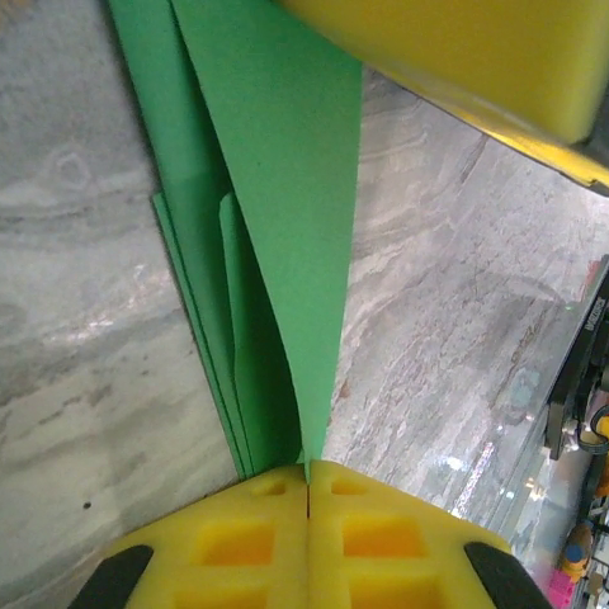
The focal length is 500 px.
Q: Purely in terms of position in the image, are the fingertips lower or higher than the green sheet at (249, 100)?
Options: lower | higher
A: lower
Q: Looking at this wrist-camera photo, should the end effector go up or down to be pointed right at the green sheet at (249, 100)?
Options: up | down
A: up
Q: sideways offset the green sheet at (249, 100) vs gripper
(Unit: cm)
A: left: 0.7 centimeters
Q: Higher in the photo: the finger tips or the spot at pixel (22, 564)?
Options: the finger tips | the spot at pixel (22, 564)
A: the finger tips
